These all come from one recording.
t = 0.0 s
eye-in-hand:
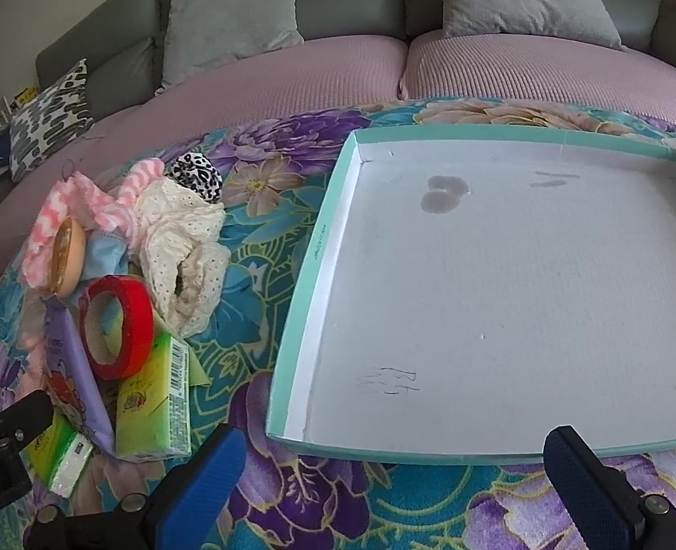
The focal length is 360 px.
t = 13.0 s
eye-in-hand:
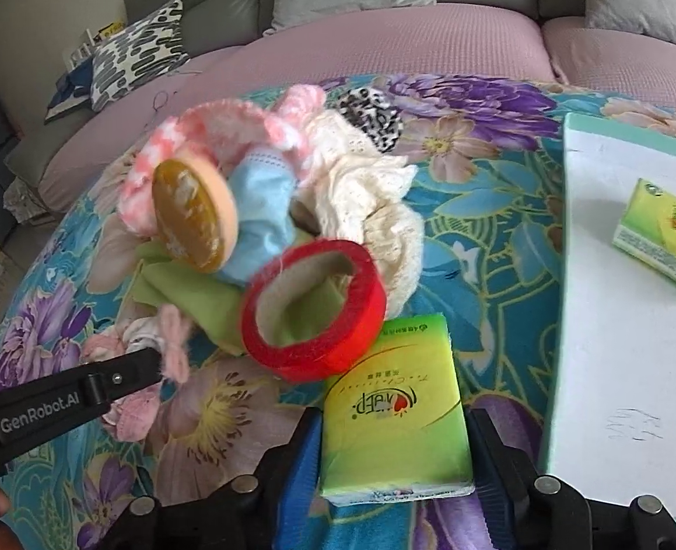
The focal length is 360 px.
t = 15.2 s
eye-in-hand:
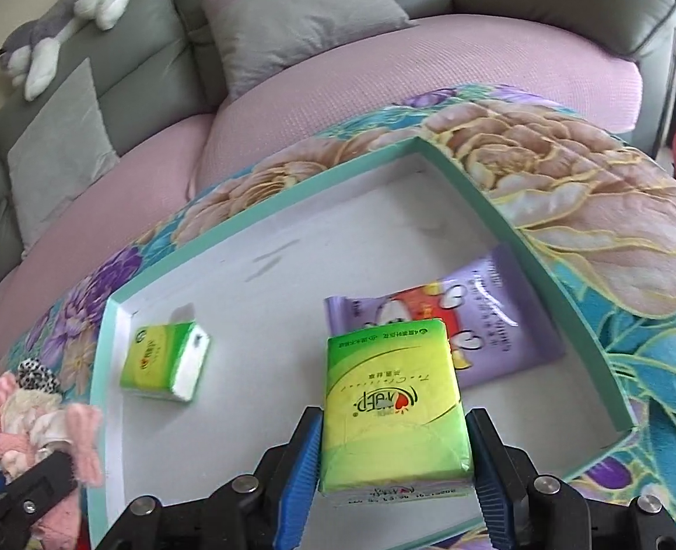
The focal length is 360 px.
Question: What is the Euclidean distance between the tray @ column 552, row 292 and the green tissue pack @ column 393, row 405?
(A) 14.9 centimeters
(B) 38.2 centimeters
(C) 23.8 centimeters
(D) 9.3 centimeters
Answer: D

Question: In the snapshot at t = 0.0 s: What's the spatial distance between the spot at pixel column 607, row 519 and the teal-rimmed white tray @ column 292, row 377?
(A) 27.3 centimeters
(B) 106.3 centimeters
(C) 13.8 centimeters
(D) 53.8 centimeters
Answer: C

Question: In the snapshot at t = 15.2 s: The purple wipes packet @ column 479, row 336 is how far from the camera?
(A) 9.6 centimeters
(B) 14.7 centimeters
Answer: B

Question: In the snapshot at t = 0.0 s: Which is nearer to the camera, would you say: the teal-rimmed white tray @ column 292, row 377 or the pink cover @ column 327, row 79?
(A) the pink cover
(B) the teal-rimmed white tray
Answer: B

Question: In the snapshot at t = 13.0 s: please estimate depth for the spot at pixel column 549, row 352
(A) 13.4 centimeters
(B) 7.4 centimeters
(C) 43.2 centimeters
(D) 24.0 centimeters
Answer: A

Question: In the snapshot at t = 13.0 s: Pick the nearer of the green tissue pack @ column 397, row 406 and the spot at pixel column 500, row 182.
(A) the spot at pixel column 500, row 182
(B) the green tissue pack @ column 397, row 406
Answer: B

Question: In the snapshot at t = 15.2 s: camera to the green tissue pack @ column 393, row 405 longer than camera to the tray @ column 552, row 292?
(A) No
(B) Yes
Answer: A

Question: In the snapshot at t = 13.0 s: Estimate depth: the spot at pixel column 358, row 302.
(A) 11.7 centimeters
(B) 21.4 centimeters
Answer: A

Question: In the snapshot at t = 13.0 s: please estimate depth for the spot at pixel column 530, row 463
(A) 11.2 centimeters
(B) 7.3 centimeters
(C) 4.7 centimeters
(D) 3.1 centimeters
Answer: B

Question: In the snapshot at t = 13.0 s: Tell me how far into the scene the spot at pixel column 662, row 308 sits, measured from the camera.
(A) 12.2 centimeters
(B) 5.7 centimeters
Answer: A

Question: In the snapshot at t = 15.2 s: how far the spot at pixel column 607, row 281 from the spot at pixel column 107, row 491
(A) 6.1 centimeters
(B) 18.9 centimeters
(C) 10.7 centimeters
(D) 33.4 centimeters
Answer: D

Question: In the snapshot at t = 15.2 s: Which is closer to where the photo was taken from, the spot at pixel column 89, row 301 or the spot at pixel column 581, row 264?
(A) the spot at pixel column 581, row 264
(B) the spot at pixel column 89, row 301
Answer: A

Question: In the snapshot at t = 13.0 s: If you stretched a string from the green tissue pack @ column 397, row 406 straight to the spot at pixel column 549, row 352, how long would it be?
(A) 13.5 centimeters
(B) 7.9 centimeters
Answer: B

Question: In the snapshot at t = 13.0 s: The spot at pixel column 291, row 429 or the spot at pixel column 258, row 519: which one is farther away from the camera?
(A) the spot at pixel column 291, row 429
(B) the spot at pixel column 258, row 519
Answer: A

